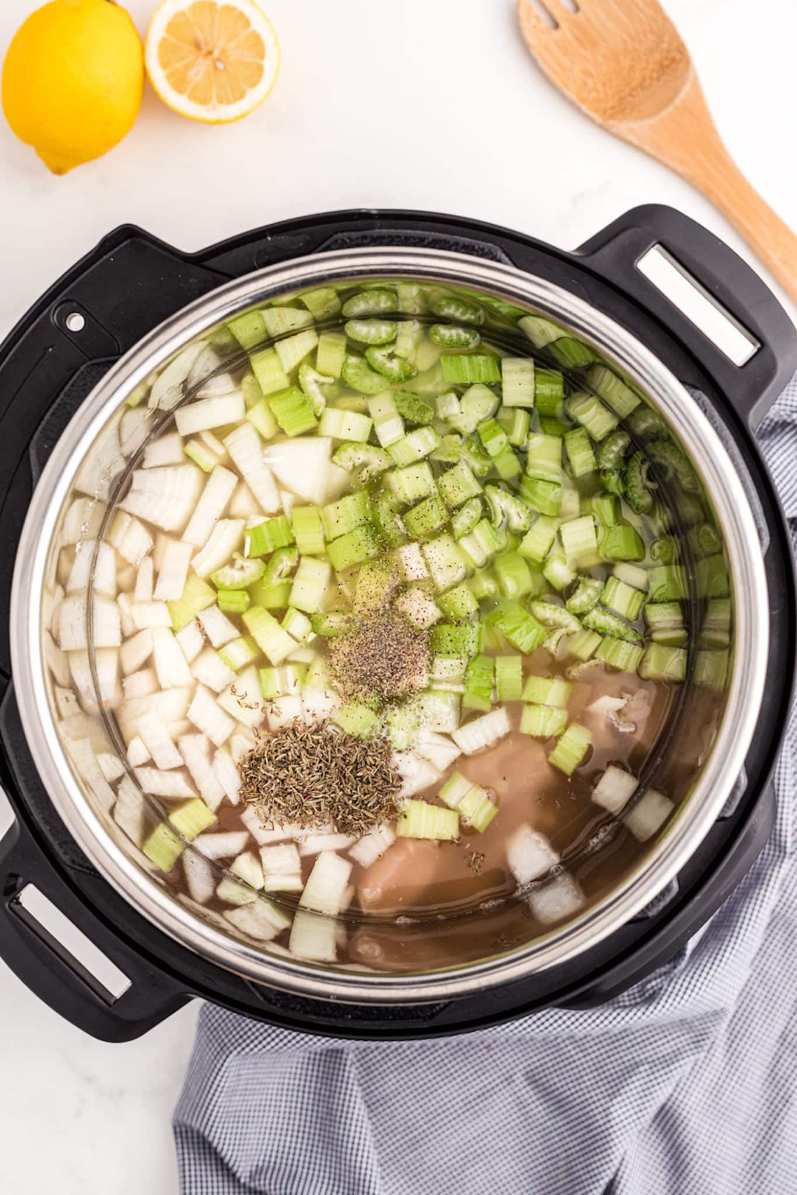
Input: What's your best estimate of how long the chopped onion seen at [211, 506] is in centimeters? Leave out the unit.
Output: 2.8
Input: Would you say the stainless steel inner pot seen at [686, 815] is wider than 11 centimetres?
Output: yes
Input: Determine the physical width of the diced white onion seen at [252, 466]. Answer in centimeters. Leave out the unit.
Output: 1.8
